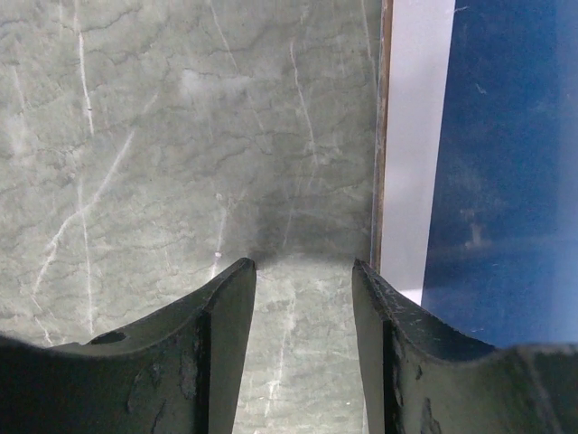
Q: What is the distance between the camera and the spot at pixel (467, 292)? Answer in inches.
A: 5.8
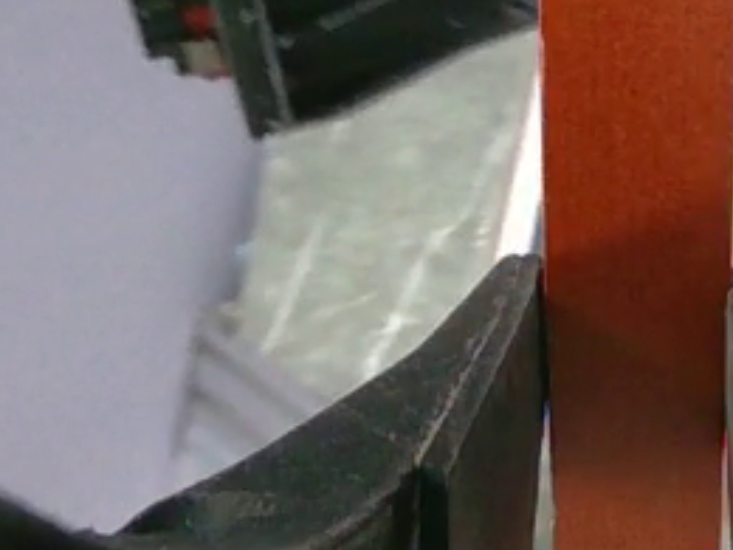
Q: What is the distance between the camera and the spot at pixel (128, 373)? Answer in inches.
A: 30.7
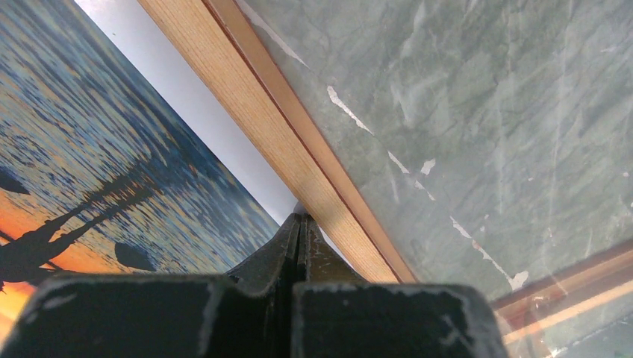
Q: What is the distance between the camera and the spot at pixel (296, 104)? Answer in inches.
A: 4.7
